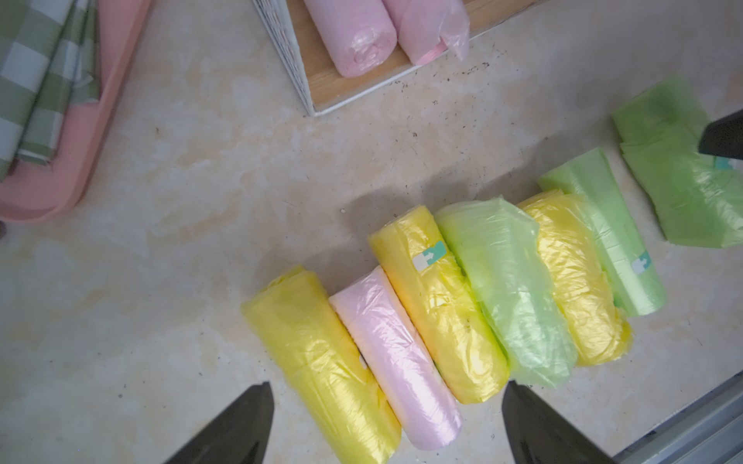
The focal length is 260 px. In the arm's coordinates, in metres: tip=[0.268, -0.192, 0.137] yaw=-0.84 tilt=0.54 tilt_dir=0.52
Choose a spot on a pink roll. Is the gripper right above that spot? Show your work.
Pink roll: at (370, 310)
Where the gripper would land: (365, 332)
Gap right in the picture ~ 0.003 m
Gap up in the picture ~ 0.014 m
Picture right, in the arm's axes = (cos(yaw), sin(yaw)) = (cos(-0.84), sin(-0.84)) = (0.667, -0.745)
Picture up, in the arm's axes = (-sin(yaw), cos(yaw)) = (0.745, 0.667)
Move = gap right * picture right + gap up * picture up = 0.003 * (0.667, -0.745) + 0.014 * (0.745, 0.667) = (0.012, 0.007) m
New position = tip + move = (0.268, -0.192) + (0.012, 0.007) = (0.280, -0.185) m
Length of the move = sqrt(0.012**2 + 0.007**2) = 0.014 m
Lined up (within 0.02 m)? 0.014 < 0.02, so yes
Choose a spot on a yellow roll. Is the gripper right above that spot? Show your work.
Yellow roll: at (290, 314)
Where the gripper would land: (365, 332)
Gap right in the picture ~ -0.049 m
Gap up in the picture ~ 0.013 m
Picture right, in the arm's axes = (cos(yaw), sin(yaw)) = (cos(-0.84), sin(-0.84)) = (0.667, -0.745)
Picture up, in the arm's axes = (-sin(yaw), cos(yaw)) = (0.745, 0.667)
Move = gap right * picture right + gap up * picture up = -0.049 * (0.667, -0.745) + 0.013 * (0.745, 0.667) = (-0.023, 0.045) m
New position = tip + move = (0.268, -0.192) + (-0.023, 0.045) = (0.245, -0.147) m
Length of the move = sqrt((-0.023)**2 + 0.045**2) = 0.051 m
Lined up (within 0.02 m)? 0.051 >= 0.02, so no
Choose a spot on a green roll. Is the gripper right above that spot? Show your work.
Green roll: at (584, 176)
Where the gripper would land: (365, 332)
Gap right in the picture ~ 0.168 m
Gap up in the picture ~ 0.108 m
Picture right, in the arm's axes = (cos(yaw), sin(yaw)) = (cos(-0.84), sin(-0.84)) = (0.667, -0.745)
Picture up, in the arm's axes = (-sin(yaw), cos(yaw)) = (0.745, 0.667)
Move = gap right * picture right + gap up * picture up = 0.168 * (0.667, -0.745) + 0.108 * (0.745, 0.667) = (0.193, -0.053) m
New position = tip + move = (0.268, -0.192) + (0.193, -0.053) = (0.461, -0.245) m
Length of the move = sqrt(0.193**2 + (-0.053)**2) = 0.200 m
Lined up (within 0.02 m)? 0.200 >= 0.02, so no
